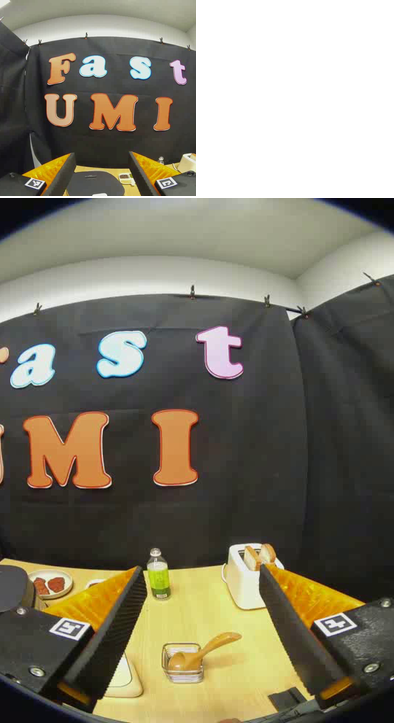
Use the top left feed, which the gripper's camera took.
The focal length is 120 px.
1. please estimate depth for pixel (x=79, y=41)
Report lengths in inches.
39.8 in.
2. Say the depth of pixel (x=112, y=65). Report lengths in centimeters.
91.8 cm.
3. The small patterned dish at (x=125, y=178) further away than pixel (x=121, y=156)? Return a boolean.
False
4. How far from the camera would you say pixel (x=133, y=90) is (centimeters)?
85.3 cm.
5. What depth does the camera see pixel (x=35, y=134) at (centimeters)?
96.0 cm.
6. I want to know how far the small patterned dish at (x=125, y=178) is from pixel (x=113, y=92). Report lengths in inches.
28.9 in.
